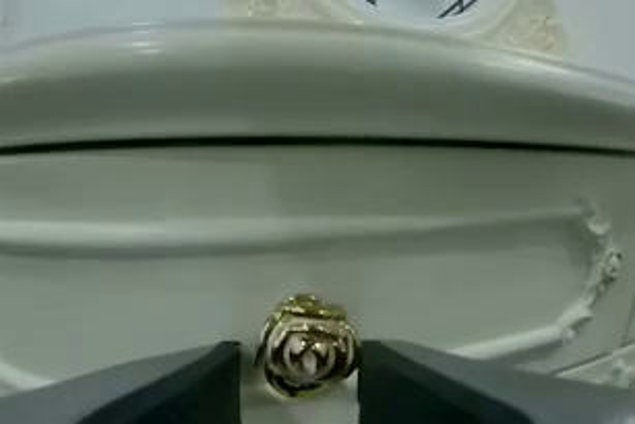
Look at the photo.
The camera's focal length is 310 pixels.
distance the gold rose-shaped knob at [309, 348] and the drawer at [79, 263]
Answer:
~87 millimetres.
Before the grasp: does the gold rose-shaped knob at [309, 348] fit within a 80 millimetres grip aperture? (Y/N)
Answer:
Y.
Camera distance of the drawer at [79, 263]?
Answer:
~99 millimetres.
